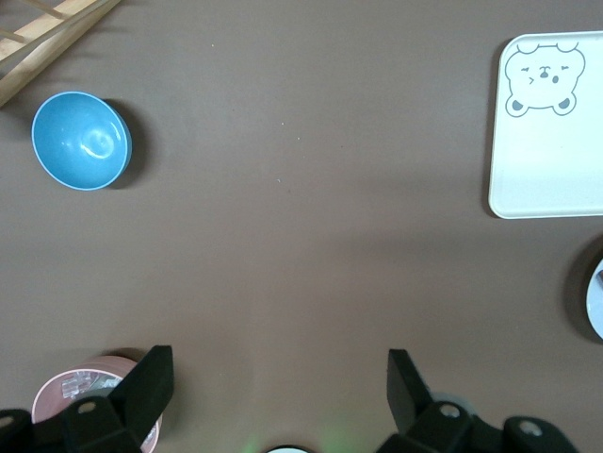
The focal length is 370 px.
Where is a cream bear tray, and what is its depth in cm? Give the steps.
Position in the image: (547, 148)
Endpoints: (545, 34), (545, 216)
Apparent size = 216 - 34 = 182 px
Real size ≈ 26.8 cm
Depth = focal length · real size / apparent size = 370 · 26.8 / 182 = 54.5 cm
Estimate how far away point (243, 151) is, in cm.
56.1
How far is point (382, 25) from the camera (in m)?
0.519
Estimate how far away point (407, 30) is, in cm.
52.1
